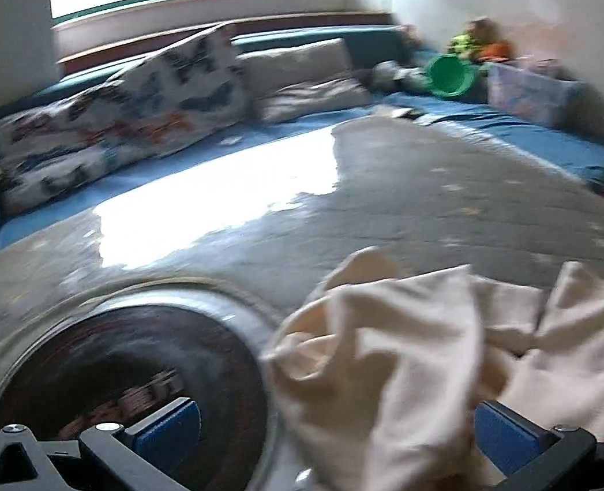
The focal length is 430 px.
Is point (377, 81) further away from the camera than point (160, 134)? Yes
Depth reading at point (544, 70)? It's 1.58m away.
Give me the direct distance from point (529, 81) to point (13, 392). Straight line: 2.02m.
Along the viewing direction, how far away is point (529, 81)? 1.62m.
Distance of point (555, 162) from the lens? 1.34m from the camera.
Does point (411, 143) sit beyond the 0.33m mark from the camera? Yes
In this picture, how far from the camera is point (13, 392)? Roughly 0.27m.
